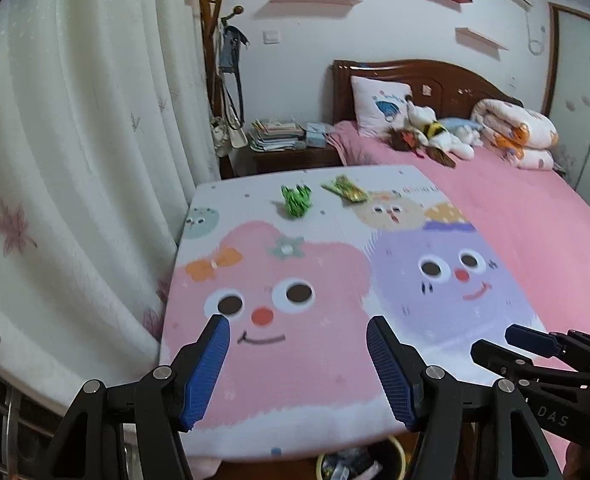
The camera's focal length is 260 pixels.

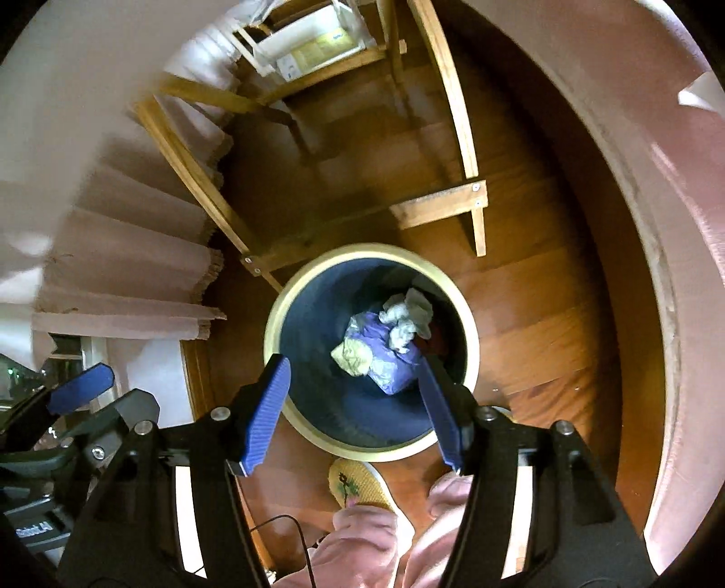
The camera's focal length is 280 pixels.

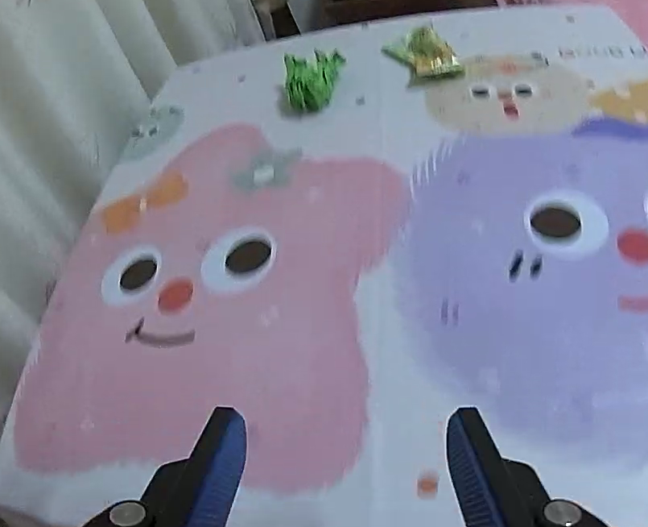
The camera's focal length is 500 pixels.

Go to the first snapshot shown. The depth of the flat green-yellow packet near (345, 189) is 63.5 cm.
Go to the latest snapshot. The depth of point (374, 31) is 62.4 cm.
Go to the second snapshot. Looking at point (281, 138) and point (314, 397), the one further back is point (281, 138).
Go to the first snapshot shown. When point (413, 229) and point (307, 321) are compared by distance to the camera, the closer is point (307, 321).
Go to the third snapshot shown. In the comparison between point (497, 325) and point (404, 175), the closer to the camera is point (497, 325).
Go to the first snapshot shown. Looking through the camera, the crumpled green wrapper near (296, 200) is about 57.3 cm away.
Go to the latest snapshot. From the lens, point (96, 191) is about 60.8 cm away.
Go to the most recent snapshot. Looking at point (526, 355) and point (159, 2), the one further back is point (159, 2).
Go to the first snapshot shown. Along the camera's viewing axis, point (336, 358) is 33.7 cm out.
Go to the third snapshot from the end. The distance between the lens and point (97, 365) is 28.3 cm.
